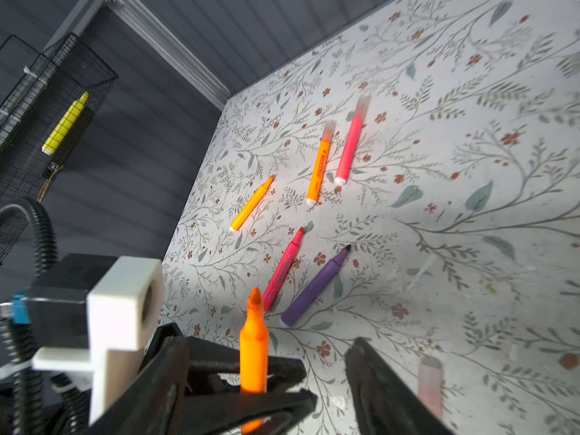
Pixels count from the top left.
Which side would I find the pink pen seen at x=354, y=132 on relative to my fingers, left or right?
Right.

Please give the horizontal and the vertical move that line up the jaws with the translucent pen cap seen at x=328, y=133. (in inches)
Right by 3.8in / up by 0.8in.

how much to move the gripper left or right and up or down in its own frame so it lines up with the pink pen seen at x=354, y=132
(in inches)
Right by 4.9in / up by 1.1in.

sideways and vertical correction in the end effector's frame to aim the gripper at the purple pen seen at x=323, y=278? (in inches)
Right by 2.6in / down by 4.2in.

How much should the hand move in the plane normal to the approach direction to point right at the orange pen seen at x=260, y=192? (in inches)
Left by 0.4in / down by 3.1in.

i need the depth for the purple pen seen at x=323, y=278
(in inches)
11.3in.

